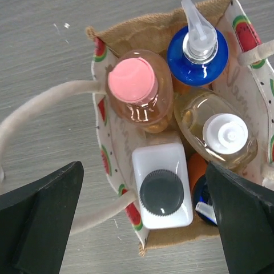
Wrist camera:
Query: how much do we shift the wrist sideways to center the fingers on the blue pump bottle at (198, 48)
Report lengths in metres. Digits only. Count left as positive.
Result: -0.041
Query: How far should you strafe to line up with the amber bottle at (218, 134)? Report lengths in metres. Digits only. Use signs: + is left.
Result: -0.053
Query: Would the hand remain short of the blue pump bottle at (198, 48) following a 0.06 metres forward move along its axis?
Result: Yes
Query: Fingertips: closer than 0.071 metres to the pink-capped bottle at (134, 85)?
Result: Yes
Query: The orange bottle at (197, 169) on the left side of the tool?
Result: No
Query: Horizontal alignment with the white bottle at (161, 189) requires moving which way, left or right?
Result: right
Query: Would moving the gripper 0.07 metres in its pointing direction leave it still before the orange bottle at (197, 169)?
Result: No
